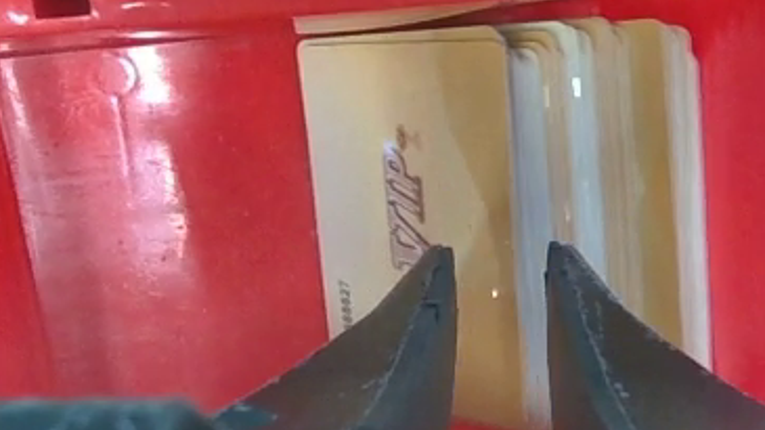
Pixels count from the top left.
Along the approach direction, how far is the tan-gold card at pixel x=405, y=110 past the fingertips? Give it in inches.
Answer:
Roughly 1.7in
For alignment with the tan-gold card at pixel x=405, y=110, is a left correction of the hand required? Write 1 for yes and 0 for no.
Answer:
1
